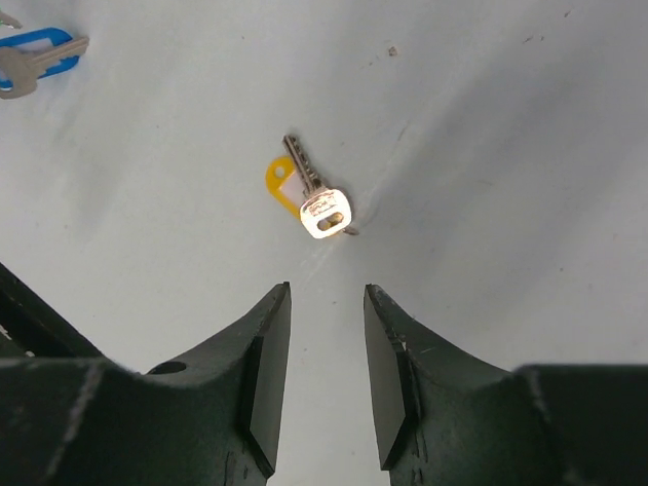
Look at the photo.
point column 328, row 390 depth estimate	8.8 in
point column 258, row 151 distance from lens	8.2 in
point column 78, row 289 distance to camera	10.2 in
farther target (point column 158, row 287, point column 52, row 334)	point column 52, row 334
